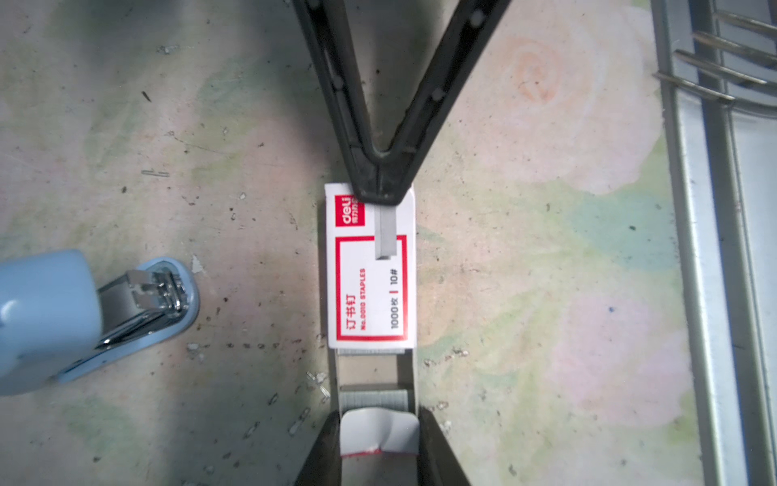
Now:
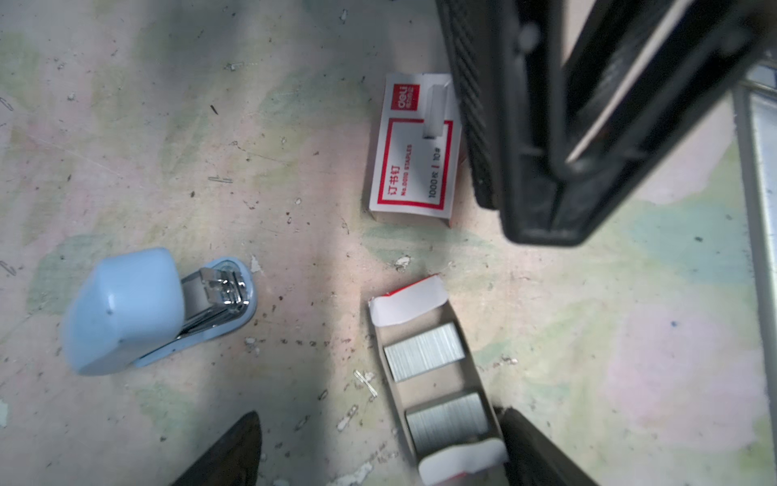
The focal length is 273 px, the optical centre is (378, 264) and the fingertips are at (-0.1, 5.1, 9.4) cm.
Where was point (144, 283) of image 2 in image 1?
[48, 290]
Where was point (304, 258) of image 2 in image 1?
[250, 256]
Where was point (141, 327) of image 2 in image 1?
[45, 340]
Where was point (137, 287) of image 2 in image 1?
[39, 295]
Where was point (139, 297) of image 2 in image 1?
[42, 307]
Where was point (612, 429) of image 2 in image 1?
[557, 414]
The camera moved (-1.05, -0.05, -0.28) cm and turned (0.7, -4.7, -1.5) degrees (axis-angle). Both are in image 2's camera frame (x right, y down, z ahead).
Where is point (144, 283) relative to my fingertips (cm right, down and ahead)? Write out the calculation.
Same point in image 1: (48, 290)
Lens distortion: small
Corrected for the turn = (48, 290) rotated by (-0.7, 4.7, 1.5) degrees = (97, 283)
Disparity in x = 97 - 144 = -47 px
Pixels from centre = 97 - 378 = -281 px
Depth = (focal length * move right - pixels from centre * move ahead) / disparity = (273 * (-1.05) - (-281) * (-0.28)) / (-47) = (-286.65 - 78.68) / (-47) = -365.33 / (-47) = 7.8 cm
Right of the camera = (x - centre x) * depth / focal length = (144 - 378) * 7.8 / 273 = -6.7 cm
Down from the camera = (y - centre y) * depth / focal length = (283 - 264) * 7.8 / 273 = 0.5 cm
From the fingertips = (right, down, depth) - fingertips = (-6.7, 0.5, 7.8) - (-0.1, 5.1, 9.4) = (-6.6, -4.6, -1.6) cm
Is that point where the fingertips would close? no
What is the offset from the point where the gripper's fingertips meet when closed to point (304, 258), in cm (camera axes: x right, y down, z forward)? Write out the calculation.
Same point in image 1: (250, 256)
Lens distortion: small
Corrected for the turn = (250, 256) rotated by (-0.7, 4.7, 1.5) degrees = (277, 257)
Disparity in x = 277 - 304 = -27 px
Pixels from centre = 277 - 378 = -101 px
Depth = (focal length * move right - pixels from centre * move ahead) / disparity = (273 * (-1.05) - (-101) * (-0.28)) / (-27) = (-286.65 - 28.28) / (-27) = -314.93 / (-27) = 11.7 cm
Right of the camera = (x - centre x) * depth / focal length = (304 - 378) * 11.7 / 273 = -3.2 cm
Down from the camera = (y - centre y) * depth / focal length = (258 - 264) * 11.7 / 273 = -0.3 cm
From the fingertips = (right, down, depth) - fingertips = (-3.2, -0.3, 11.7) - (-0.1, 5.1, 9.4) = (-3.1, -5.4, 2.3) cm
Is that point where the fingertips would close? no
